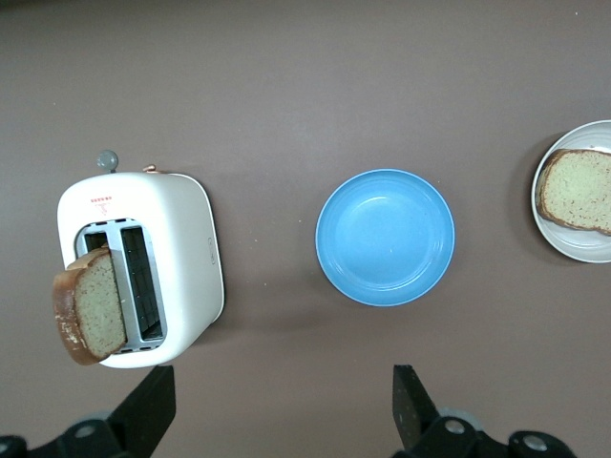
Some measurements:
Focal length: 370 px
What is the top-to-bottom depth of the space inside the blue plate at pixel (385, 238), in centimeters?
1.7
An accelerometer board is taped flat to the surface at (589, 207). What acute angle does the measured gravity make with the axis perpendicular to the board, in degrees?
9
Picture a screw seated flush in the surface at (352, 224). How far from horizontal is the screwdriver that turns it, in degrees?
88
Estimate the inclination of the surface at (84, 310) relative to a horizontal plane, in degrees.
89
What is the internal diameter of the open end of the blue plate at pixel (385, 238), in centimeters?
18.7
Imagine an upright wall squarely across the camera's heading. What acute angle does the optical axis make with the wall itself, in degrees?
6
